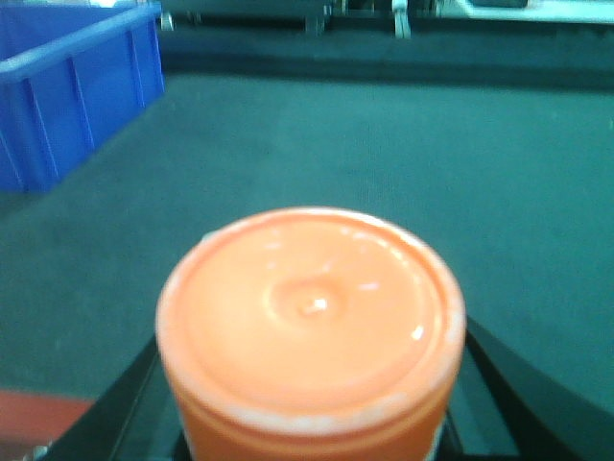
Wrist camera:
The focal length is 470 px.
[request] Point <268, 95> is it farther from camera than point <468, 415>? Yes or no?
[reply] yes
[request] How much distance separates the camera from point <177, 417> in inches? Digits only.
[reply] 3.6
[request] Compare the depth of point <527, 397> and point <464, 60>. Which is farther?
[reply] point <464, 60>
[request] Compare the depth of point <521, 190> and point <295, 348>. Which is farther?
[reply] point <521, 190>
